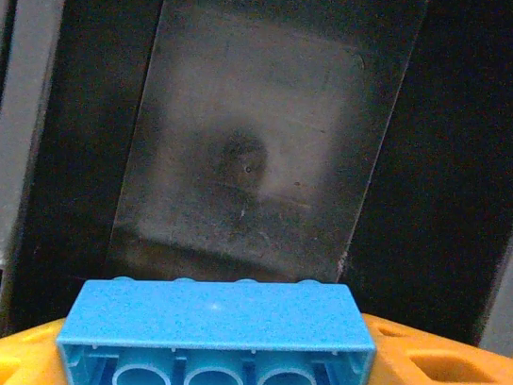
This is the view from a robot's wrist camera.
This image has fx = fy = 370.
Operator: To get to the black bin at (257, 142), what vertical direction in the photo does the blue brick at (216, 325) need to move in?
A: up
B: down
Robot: A
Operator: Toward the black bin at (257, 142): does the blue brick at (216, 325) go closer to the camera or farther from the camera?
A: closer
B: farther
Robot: B
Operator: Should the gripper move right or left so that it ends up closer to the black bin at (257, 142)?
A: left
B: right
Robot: B
